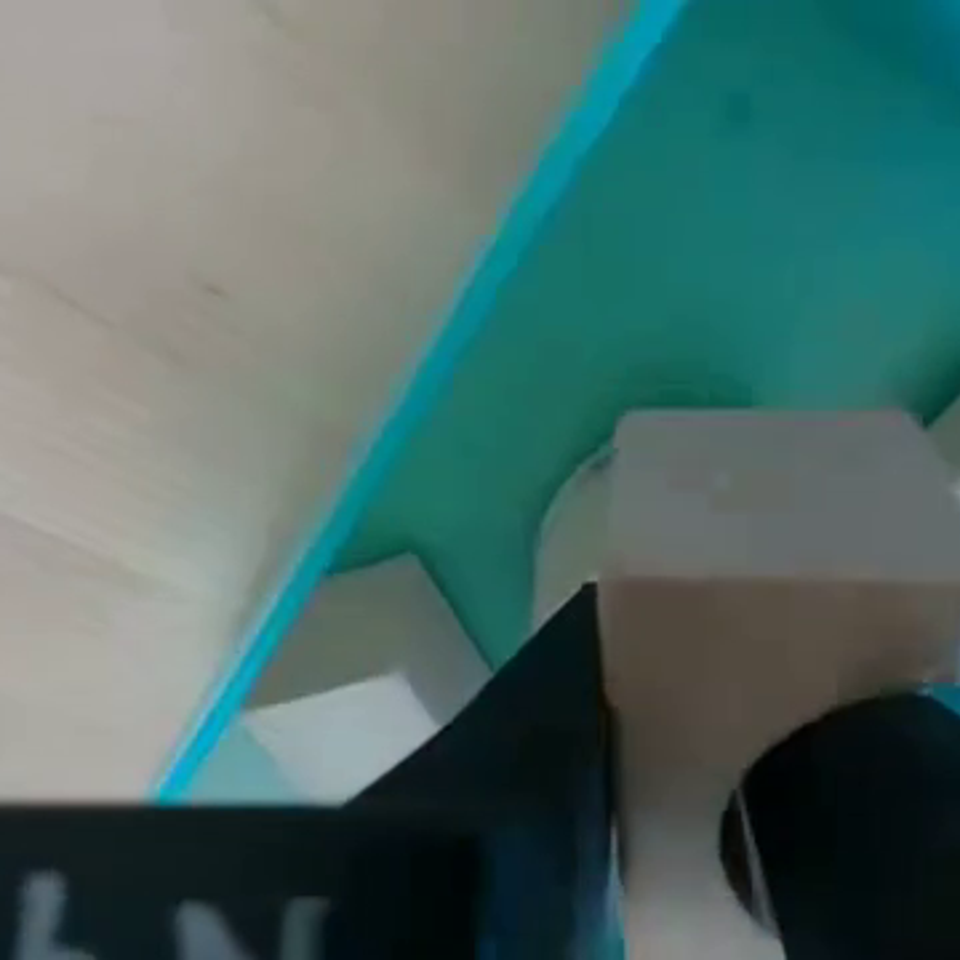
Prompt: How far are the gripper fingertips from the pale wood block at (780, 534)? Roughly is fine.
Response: 4 centimetres

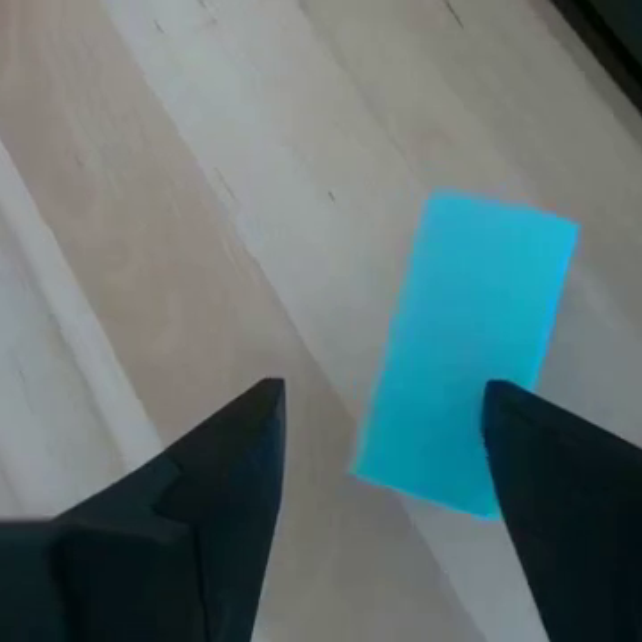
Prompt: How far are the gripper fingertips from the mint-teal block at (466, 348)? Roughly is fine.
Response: 3 centimetres

